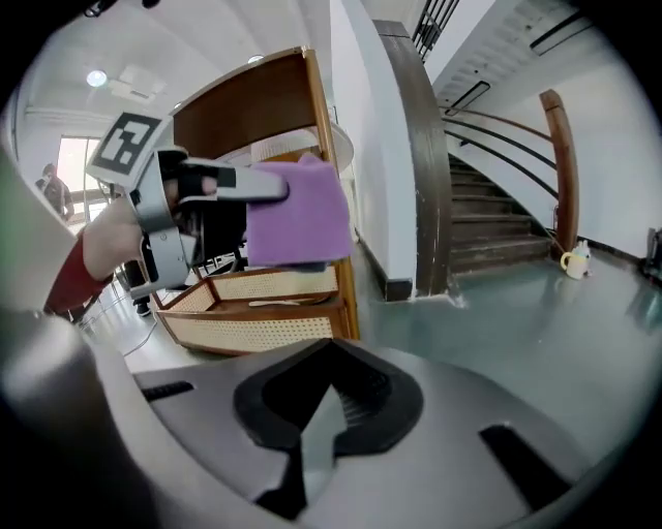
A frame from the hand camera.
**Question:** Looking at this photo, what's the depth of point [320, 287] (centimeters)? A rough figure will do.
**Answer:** 58 centimeters, roughly.

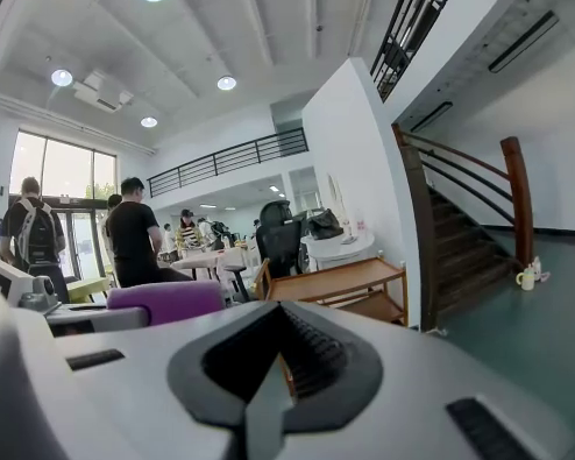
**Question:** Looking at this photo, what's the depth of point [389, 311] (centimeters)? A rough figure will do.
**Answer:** 71 centimeters, roughly.

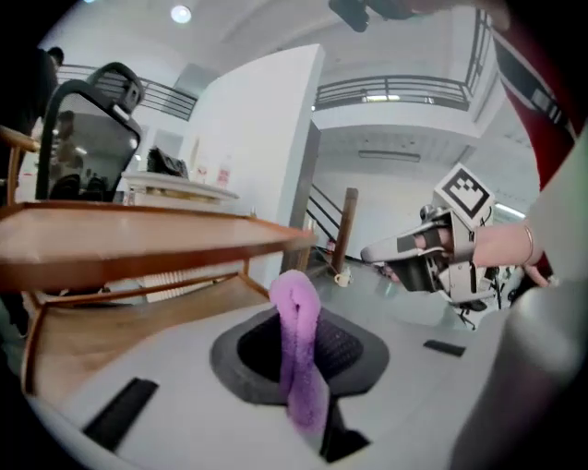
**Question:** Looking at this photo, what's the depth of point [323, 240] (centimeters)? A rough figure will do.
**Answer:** 314 centimeters, roughly.

